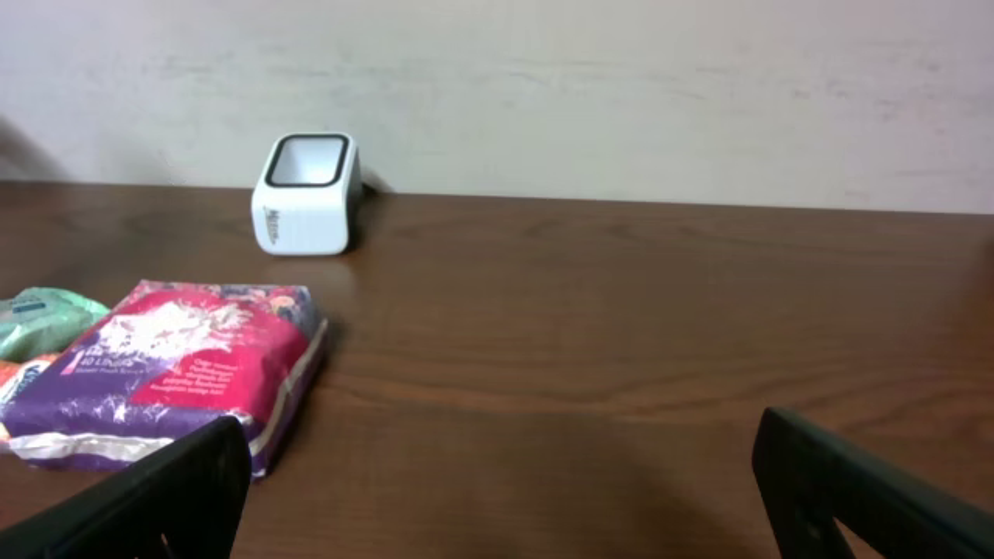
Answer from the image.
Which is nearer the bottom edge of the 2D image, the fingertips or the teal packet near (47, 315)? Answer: the fingertips
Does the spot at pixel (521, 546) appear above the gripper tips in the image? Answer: no
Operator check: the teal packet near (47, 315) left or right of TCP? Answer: left
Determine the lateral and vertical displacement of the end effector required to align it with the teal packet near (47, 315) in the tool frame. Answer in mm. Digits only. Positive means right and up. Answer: (-305, -94)
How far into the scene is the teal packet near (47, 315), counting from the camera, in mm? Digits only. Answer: 340
